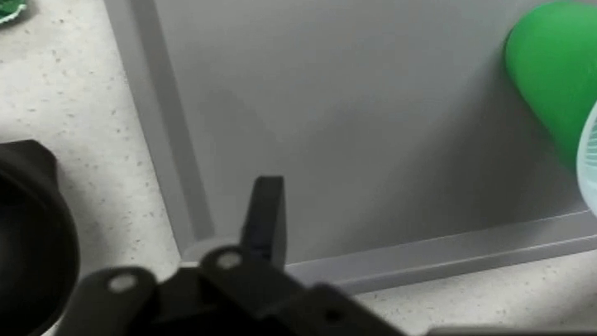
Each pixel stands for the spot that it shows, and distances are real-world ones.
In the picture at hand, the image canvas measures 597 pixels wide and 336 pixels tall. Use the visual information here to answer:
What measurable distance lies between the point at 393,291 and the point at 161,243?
0.504 ft

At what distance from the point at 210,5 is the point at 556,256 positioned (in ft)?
0.86

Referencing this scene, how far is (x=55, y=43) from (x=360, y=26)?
0.519 ft

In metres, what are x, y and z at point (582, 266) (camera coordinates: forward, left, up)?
(0.408, -0.195, -0.068)

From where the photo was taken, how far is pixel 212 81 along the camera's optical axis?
32.7cm

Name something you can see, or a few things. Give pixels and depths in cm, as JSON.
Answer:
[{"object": "cup", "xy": [569, 57], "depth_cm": 25.4}]

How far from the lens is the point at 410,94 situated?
338 mm

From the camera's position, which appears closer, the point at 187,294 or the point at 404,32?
the point at 187,294

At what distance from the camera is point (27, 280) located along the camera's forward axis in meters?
0.35

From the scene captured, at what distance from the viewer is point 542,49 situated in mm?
280

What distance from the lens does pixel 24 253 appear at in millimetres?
355

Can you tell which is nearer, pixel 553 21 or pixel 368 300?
pixel 553 21

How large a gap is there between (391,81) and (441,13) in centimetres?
4.6

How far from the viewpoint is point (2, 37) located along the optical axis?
1.023 feet

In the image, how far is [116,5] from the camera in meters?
0.29

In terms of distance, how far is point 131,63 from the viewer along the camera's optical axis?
30.3 centimetres

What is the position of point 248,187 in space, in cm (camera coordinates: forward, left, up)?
(35.9, 2.9, -1.1)

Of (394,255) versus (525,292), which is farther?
(525,292)
